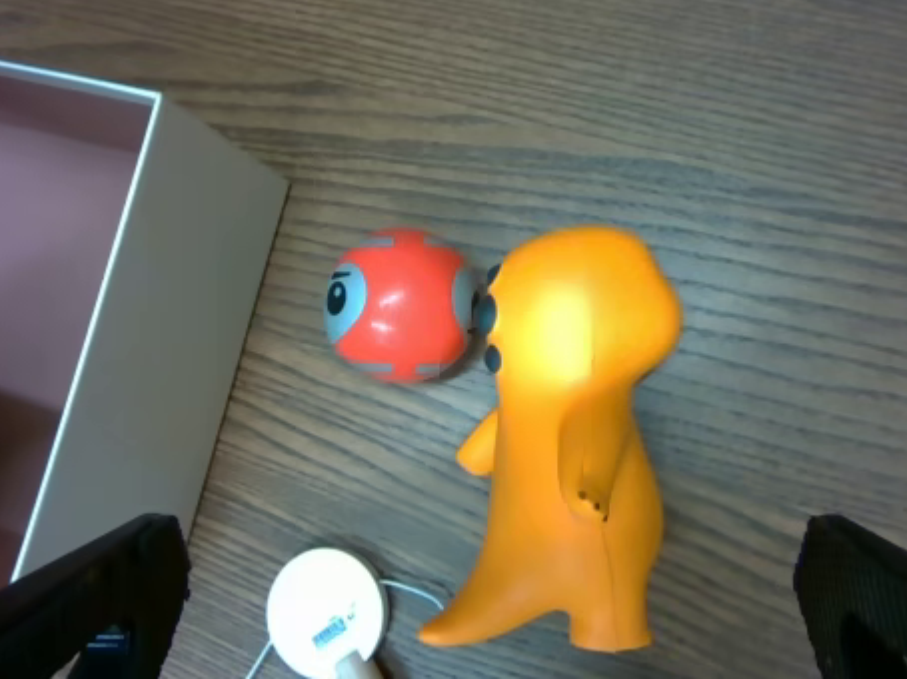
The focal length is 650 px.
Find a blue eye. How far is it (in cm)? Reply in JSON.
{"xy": [346, 302], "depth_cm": 22.8}
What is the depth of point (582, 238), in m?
0.219
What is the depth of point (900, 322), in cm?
24.7
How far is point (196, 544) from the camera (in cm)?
28.5
